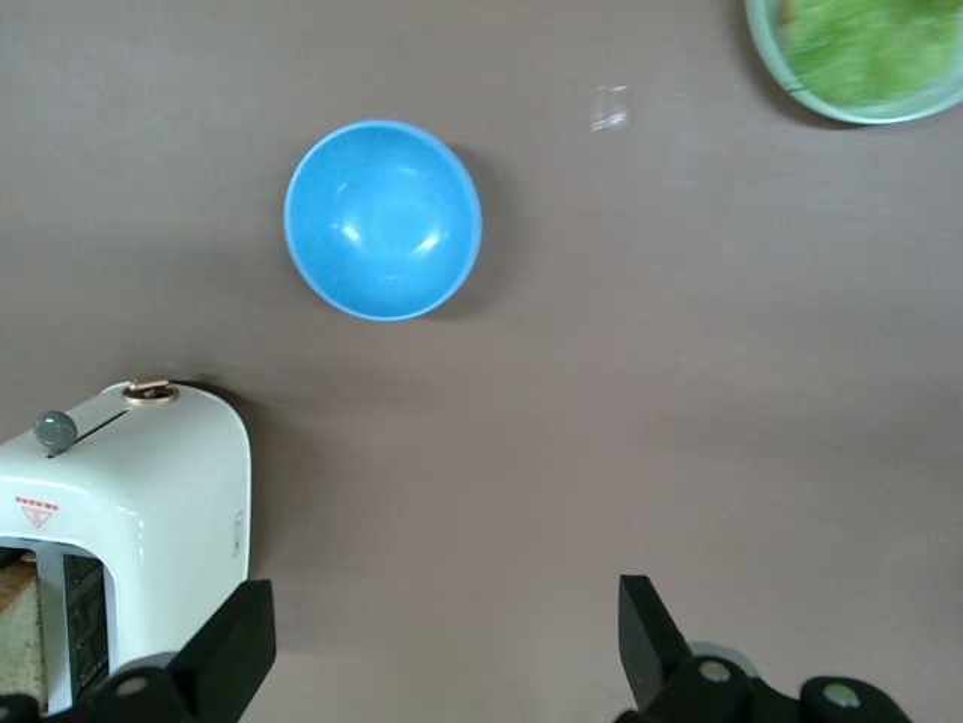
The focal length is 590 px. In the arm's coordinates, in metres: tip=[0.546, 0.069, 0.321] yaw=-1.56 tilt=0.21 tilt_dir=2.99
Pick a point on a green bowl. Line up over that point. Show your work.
Green bowl: at (771, 51)
Spot straight below the gripper: (485, 327)
Error right in the image: about 0.200 m
Error up in the image: about 0.194 m
Image right, in the arm's axes = (cos(yaw), sin(yaw)) = (cos(-1.56), sin(-1.56)) = (0.011, -1.000)
Image up, in the arm's axes = (-sin(yaw), cos(yaw)) = (1.000, 0.011)
Move = error right * image right + error up * image up = 0.200 * (0.011, -1.000) + 0.194 * (1.000, 0.011) = (0.196, -0.198) m
Goal = tip + move = (0.546, 0.069) + (0.196, -0.198) = (0.742, -0.129) m
Distance to move = sqrt(0.196^2 + (-0.198)^2) = 0.279 m
Already lined up (within 0.02 m)? 0.279 >= 0.02, so no
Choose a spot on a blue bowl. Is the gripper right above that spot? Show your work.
Blue bowl: at (382, 210)
Spot straight below the gripper: (485, 327)
Error right in the image: about -0.077 m
Error up in the image: about 0.095 m
Image right, in the arm's axes = (cos(yaw), sin(yaw)) = (cos(-1.56), sin(-1.56)) = (0.011, -1.000)
Image up, in the arm's axes = (-sin(yaw), cos(yaw)) = (1.000, 0.011)
Move = error right * image right + error up * image up = -0.077 * (0.011, -1.000) + 0.095 * (1.000, 0.011) = (0.094, 0.078) m
Goal = tip + move = (0.546, 0.069) + (0.094, 0.078) = (0.640, 0.147) m
Distance to move = sqrt(0.094^2 + 0.078^2) = 0.122 m
Lined up (within 0.02 m)? 0.122 >= 0.02, so no
